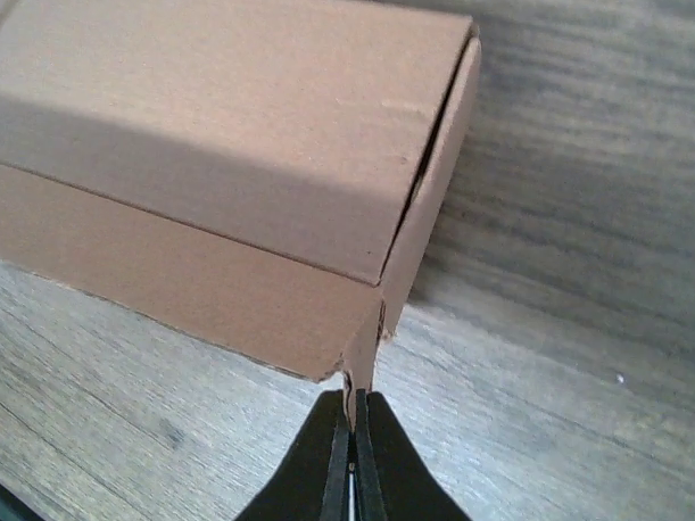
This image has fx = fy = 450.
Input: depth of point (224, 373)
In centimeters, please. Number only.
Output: 21.4
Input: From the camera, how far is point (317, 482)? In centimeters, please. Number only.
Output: 6.1
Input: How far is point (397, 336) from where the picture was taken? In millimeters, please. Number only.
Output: 187
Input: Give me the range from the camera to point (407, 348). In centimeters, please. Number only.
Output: 18.4
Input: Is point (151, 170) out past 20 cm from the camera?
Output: No
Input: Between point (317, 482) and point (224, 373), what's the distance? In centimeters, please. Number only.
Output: 16.5
